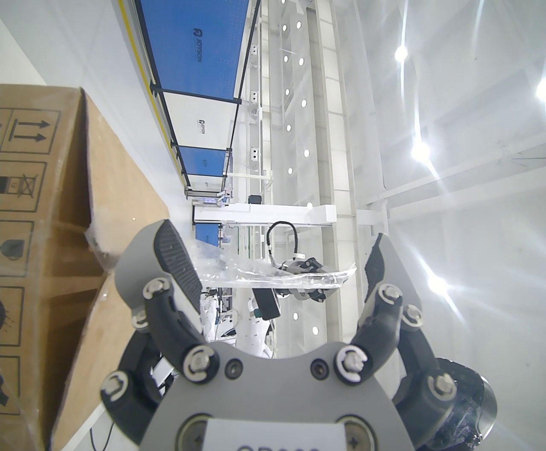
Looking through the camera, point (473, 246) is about 3.32 meters away.
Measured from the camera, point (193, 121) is 3.18 meters away.
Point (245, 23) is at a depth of 1.83 meters.
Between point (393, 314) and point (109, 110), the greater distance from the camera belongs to point (109, 110).
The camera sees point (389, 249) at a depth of 0.11 meters.
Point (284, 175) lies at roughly 7.28 meters from the camera.
